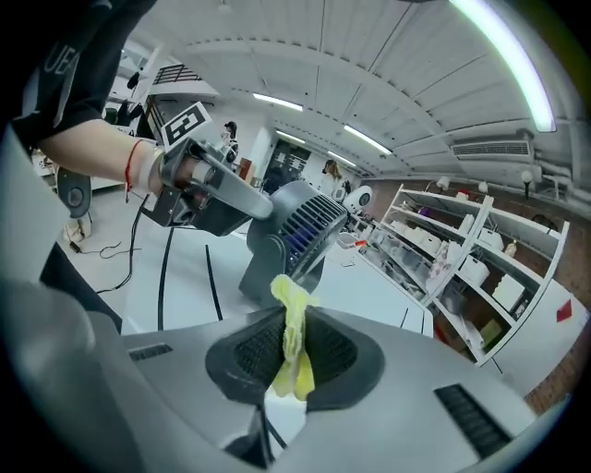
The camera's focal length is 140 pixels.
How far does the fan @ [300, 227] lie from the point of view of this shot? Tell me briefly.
The fan @ [300, 227] appears at a camera distance of 144 millimeters.
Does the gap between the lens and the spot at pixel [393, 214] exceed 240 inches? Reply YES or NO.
NO
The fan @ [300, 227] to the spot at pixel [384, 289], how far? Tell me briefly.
As the crow flies, the fan @ [300, 227] to the spot at pixel [384, 289] is 472 millimeters.
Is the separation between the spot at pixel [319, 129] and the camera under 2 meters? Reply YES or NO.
NO
